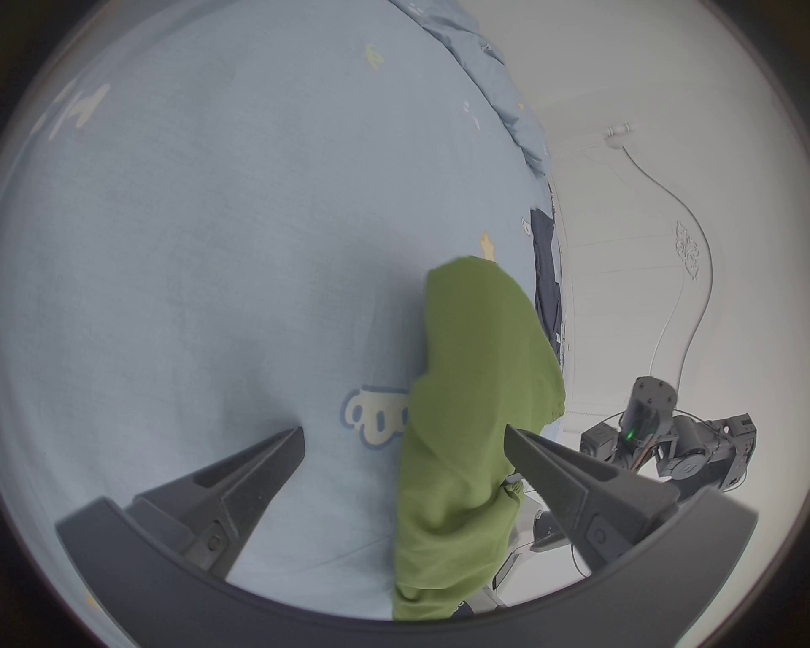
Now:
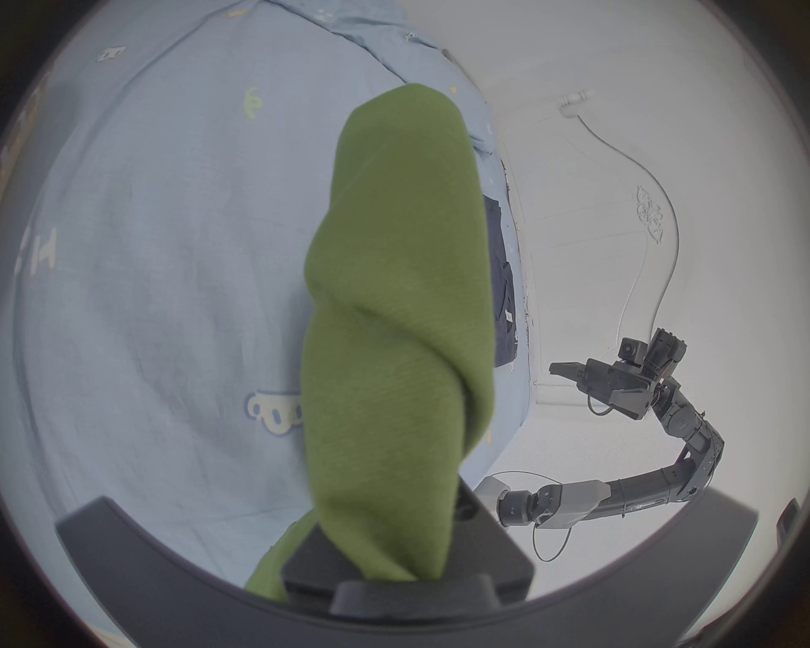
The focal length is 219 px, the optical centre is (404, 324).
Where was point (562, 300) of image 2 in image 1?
[600, 328]
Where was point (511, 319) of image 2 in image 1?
[559, 340]
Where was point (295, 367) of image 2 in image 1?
[409, 360]
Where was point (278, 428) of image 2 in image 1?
[378, 438]
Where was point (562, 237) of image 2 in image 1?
[603, 265]
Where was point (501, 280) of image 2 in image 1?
[554, 299]
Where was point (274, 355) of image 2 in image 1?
[390, 339]
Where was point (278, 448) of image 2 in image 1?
[374, 468]
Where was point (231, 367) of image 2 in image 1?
[336, 348]
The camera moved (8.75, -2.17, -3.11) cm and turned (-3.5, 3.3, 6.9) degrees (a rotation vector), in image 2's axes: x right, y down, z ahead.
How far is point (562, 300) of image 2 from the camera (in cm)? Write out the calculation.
In image 1: (600, 328)
Lens distortion: too large to triangulate
Depth ≈ 71.0 cm
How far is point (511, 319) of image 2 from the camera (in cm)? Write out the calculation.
In image 1: (559, 340)
Lens distortion: too large to triangulate
Depth ≈ 55.2 cm
